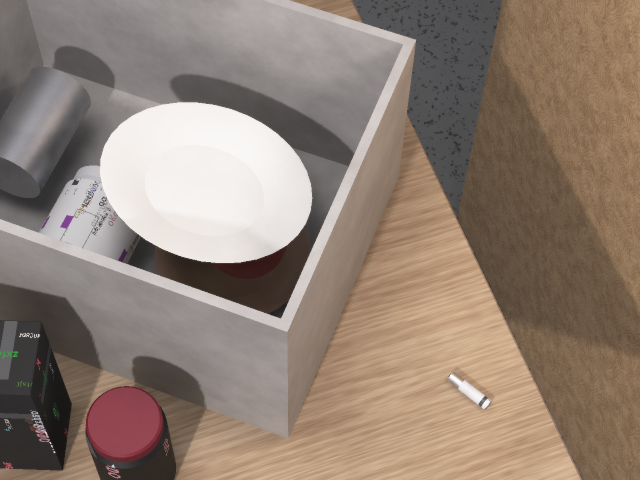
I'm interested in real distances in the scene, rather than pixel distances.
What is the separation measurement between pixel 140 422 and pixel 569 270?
33.73 inches

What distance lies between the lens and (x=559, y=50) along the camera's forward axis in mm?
1602

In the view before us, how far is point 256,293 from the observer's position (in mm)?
1268

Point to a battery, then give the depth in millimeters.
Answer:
(469,390), 1221 millimeters

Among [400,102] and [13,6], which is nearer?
[400,102]

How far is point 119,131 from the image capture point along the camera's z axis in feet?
3.875

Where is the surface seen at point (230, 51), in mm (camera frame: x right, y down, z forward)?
(-84, -177, 1257)

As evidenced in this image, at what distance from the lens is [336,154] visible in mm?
1338

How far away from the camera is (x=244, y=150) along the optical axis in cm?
121.9

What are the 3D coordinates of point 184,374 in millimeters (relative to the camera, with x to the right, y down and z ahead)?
(-118, 117, 1168)

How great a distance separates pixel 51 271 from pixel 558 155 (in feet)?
2.685

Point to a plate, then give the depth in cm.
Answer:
[206,182], 118.7 cm

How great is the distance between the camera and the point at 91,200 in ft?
4.013

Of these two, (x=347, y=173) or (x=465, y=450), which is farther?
(x=465, y=450)

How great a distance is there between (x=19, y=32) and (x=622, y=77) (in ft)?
2.104

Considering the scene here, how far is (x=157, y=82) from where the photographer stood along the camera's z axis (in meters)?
1.350

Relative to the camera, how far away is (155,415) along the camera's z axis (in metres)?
1.086

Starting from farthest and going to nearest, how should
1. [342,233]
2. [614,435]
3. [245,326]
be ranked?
[614,435] > [342,233] > [245,326]

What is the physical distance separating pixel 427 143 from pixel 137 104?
3.183ft
